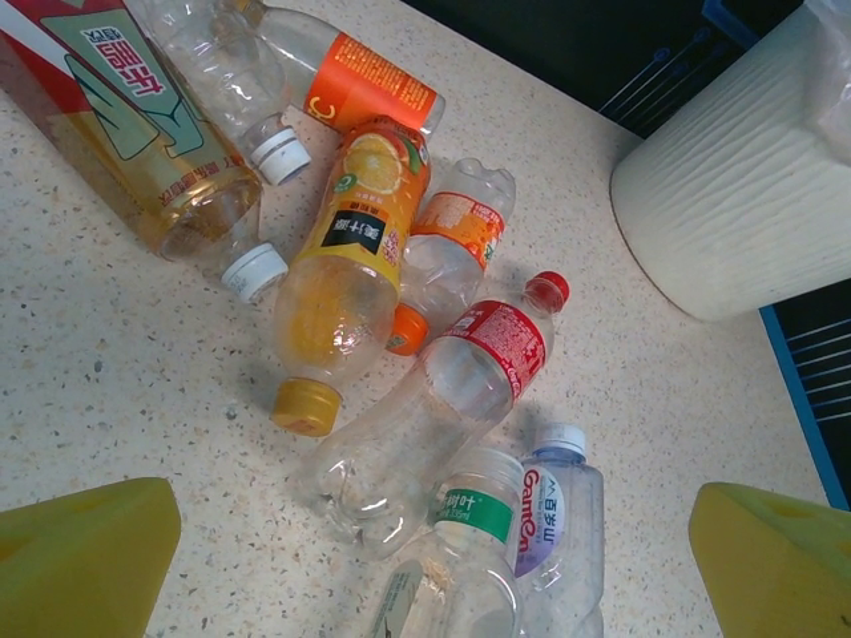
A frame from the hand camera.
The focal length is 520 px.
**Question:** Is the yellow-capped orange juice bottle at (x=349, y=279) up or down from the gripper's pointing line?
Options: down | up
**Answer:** down

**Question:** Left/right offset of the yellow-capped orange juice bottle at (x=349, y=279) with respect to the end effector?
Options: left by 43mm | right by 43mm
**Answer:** left by 43mm

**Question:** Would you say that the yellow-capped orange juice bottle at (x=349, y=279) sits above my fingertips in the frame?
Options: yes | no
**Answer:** yes

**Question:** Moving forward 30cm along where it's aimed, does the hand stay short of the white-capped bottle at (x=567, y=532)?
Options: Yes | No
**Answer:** No

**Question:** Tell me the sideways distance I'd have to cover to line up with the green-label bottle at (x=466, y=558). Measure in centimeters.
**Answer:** Right by 1.7cm.

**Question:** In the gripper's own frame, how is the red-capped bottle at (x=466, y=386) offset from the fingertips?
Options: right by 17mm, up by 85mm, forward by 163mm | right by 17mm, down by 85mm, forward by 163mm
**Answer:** right by 17mm, down by 85mm, forward by 163mm

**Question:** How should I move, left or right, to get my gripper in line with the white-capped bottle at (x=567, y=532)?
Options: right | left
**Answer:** right

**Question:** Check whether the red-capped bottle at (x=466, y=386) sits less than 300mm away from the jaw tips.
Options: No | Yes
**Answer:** Yes

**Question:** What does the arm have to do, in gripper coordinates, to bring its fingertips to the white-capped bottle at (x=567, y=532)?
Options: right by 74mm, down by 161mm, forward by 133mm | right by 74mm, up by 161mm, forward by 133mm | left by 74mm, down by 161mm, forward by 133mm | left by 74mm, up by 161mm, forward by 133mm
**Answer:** right by 74mm, down by 161mm, forward by 133mm

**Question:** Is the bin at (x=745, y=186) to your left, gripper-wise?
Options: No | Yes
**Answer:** No

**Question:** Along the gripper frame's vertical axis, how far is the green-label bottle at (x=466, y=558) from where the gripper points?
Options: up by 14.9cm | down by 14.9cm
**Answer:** down by 14.9cm

